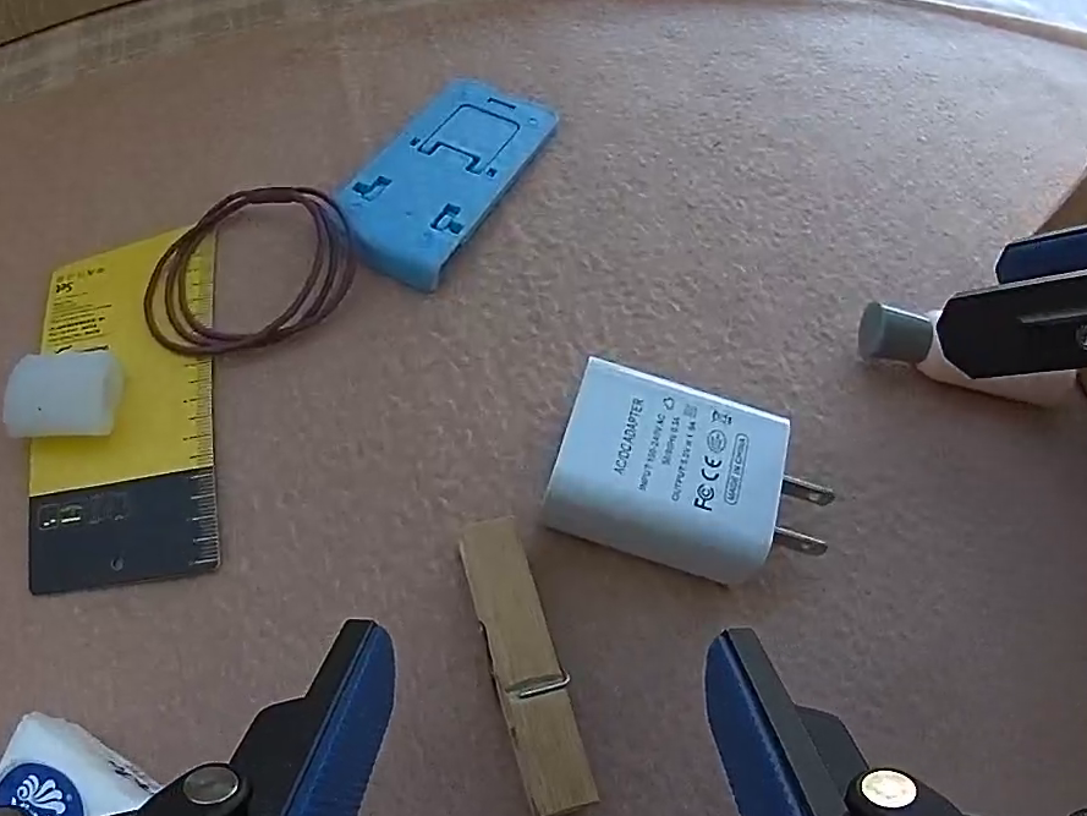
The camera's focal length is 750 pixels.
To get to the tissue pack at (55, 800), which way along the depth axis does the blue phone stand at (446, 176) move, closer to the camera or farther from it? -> Closer.
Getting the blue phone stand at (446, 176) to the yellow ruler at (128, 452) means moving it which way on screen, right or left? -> Left.
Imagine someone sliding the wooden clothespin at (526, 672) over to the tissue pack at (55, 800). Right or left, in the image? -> Left.
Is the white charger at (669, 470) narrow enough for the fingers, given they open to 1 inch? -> Nope.
